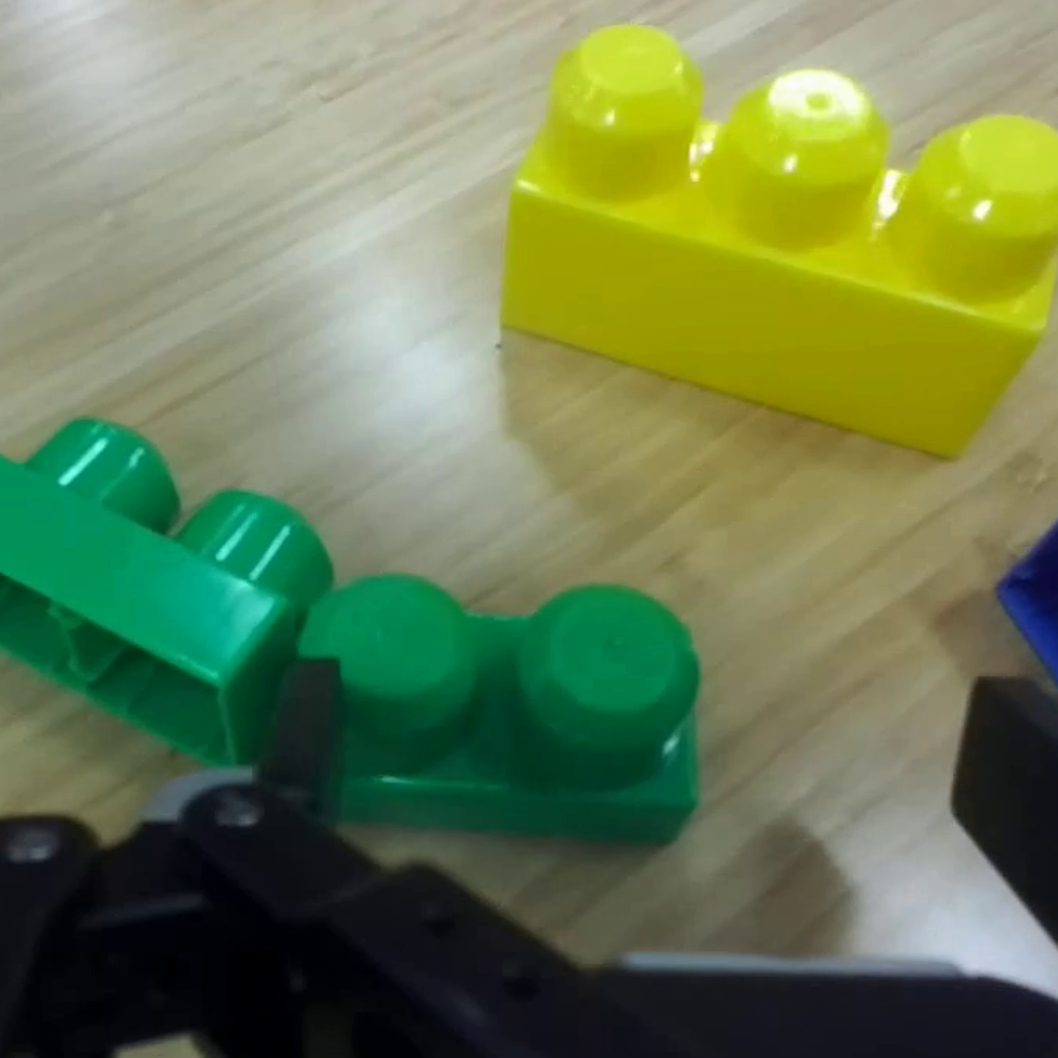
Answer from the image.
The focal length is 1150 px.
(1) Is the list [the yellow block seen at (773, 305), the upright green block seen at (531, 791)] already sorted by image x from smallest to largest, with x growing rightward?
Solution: no
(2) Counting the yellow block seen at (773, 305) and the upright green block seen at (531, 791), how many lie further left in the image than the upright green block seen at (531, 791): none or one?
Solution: none
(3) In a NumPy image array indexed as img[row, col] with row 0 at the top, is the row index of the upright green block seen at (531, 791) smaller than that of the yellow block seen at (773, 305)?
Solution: no
